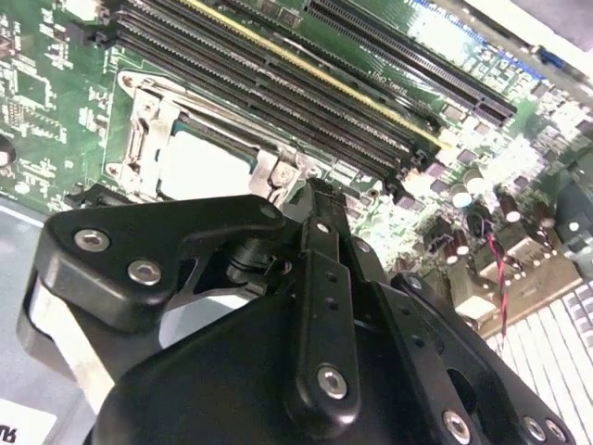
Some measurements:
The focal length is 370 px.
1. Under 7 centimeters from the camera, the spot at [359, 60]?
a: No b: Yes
a: No
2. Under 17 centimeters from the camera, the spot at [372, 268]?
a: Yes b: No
a: Yes
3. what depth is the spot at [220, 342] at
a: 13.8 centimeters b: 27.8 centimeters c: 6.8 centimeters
c: 6.8 centimeters
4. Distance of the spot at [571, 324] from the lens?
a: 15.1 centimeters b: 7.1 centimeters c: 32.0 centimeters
a: 15.1 centimeters
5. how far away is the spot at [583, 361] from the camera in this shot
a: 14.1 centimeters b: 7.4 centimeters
a: 14.1 centimeters
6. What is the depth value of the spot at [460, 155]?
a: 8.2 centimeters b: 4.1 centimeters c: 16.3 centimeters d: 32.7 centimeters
c: 16.3 centimeters
